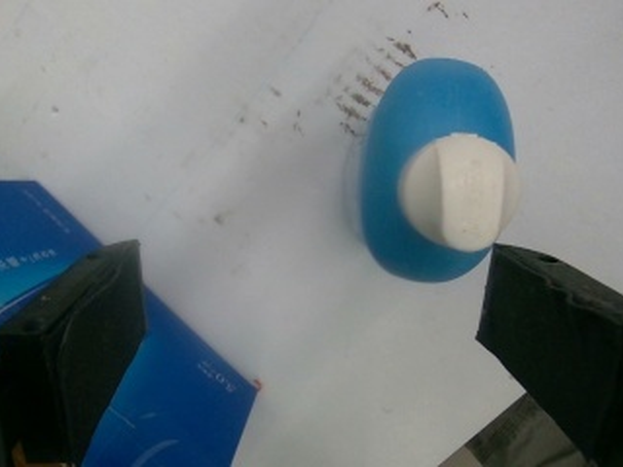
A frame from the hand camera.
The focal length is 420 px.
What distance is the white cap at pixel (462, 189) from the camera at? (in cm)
11.5 centimeters, roughly.
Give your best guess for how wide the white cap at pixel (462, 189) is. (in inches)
roughly 1.2 inches
